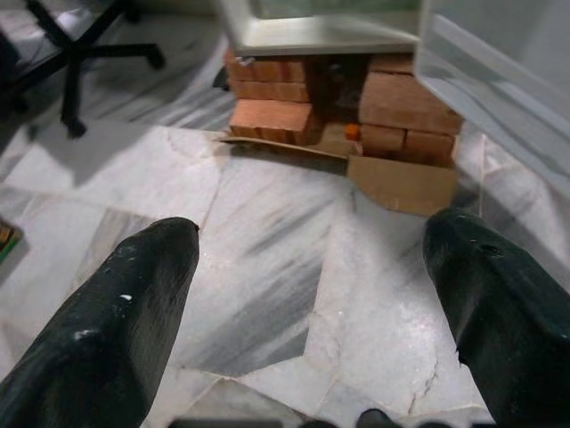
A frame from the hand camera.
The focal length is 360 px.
Input: How far does the camera sit from the spot at 257,243?
Output: The distance between the lens and the spot at 257,243 is 83.3 centimeters.
Input: How much is the distance from the bricks located at 272,112 to the marble floor located at 267,223?
Output: In the real scene, the bricks located at 272,112 and the marble floor located at 267,223 are separated by 26.5 centimeters, point to point.
Input: How far is the spot at 290,135 located from the spot at 257,243?
Output: distance from the spot at 290,135 to the spot at 257,243 is roughly 26.6 centimeters
Input: Is the spot at 375,113 nearer the camera than the bricks located at 272,112, or is it the reverse?
Output: Checking the spot at 375,113 against the bricks located at 272,112, the one with less depth is the spot at 375,113.
Input: For this image, determine the depth of the marble floor located at 267,223.
Output: The marble floor located at 267,223 has a depth from the camera of 84.6 centimeters.
Input: Let me know the depth of the spot at 518,186.
Output: Measured from the camera, the spot at 518,186 is 76.2 centimeters away.
Input: Depth to the spot at 320,321, please.
Output: Measured from the camera, the spot at 320,321 is 73.7 centimeters away.
Input: From where this photo was taken, how far away is the spot at 419,354?
Output: The camera sees the spot at 419,354 at a depth of 67.3 centimeters.
